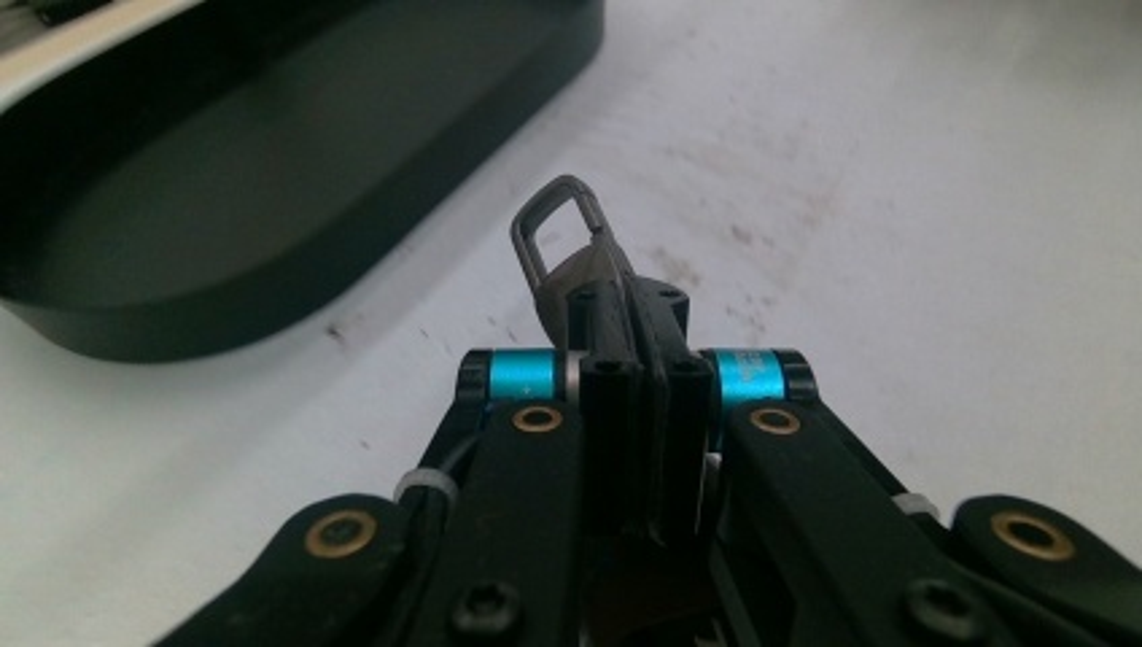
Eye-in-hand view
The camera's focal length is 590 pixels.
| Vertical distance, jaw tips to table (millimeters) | 60 |
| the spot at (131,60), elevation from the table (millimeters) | 26 |
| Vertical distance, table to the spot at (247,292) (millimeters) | 22 |
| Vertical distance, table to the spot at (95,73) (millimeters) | 28 |
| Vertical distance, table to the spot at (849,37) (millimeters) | 0 |
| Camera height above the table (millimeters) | 158 |
